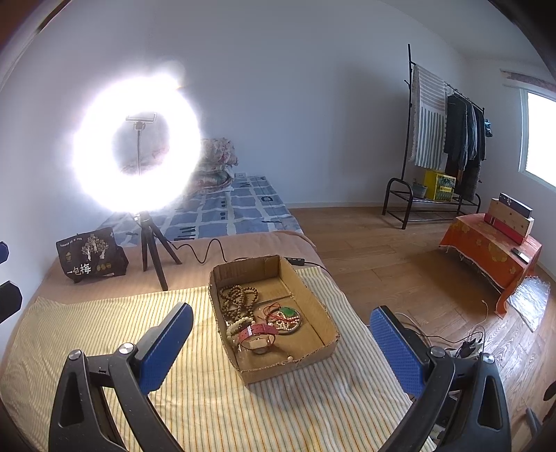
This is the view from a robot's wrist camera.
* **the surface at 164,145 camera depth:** 1.05 m
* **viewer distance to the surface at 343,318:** 0.41 m
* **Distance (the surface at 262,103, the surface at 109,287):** 1.59 m
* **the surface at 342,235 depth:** 1.46 m
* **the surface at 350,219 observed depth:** 1.73 m
